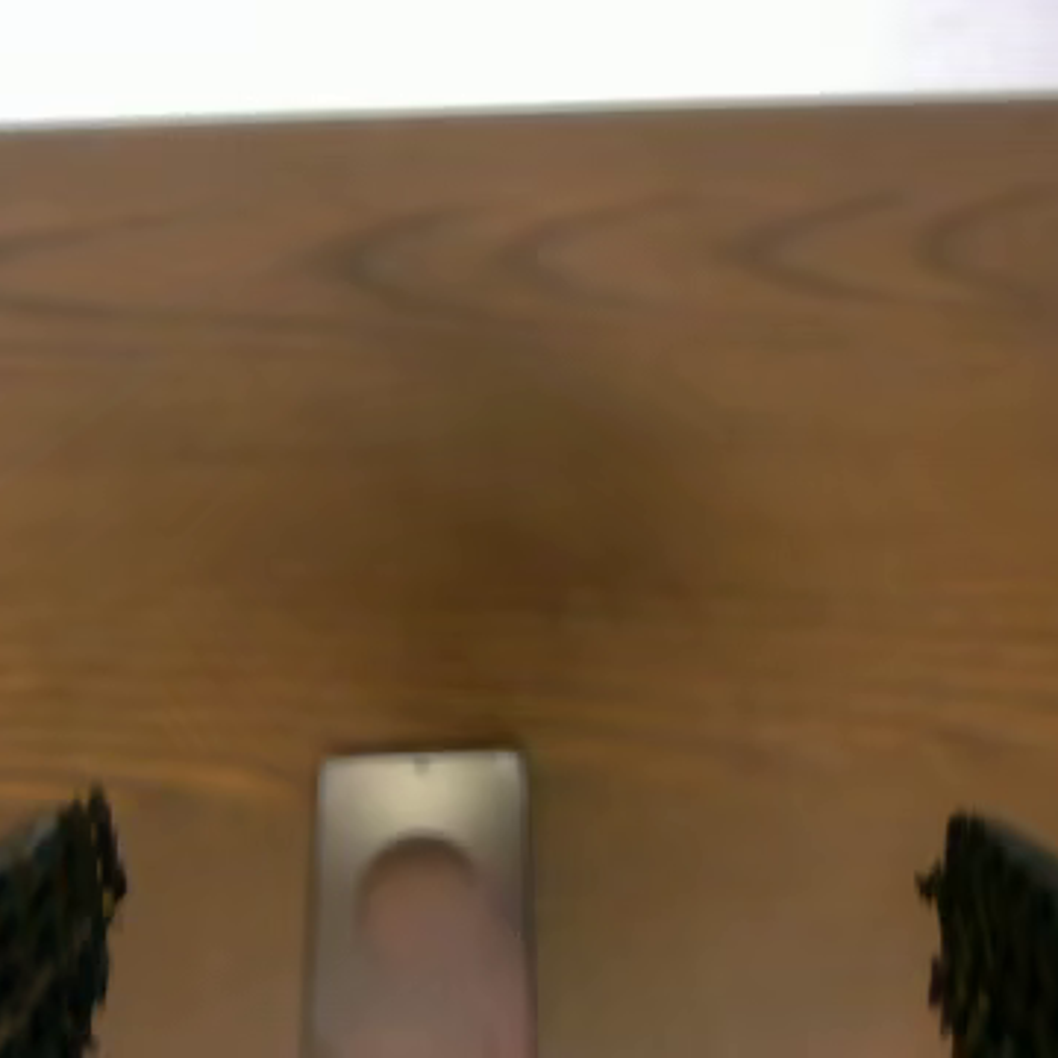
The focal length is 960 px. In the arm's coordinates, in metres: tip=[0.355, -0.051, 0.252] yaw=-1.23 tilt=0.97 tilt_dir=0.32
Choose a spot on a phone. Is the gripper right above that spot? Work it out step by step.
Phone: pixel (424, 841)
Where the gripper would land: (518, 1009)
Gap right in the image ≈ -0.037 m
Gap up in the image ≈ 0.055 m
Image right, in the arm's axes = (cos(yaw), sin(yaw)) = (cos(-1.23), sin(-1.23)) = (0.334, -0.942)
Image up, in the arm's axes = (-sin(yaw), cos(yaw)) = (0.942, 0.334)
Move = gap right × image right + gap up × image up = -0.037 × (0.334, -0.942) + 0.055 × (0.942, 0.334) = (0.039, 0.053) m
Goal = tip + move = (0.355, -0.051) + (0.039, 0.053) = (0.394, 0.002) m
Length of the move = √(0.039² + 0.053²) = 0.066 m
Lined up (within 0.02 m)? 0.066 ≥ 0.02, so no
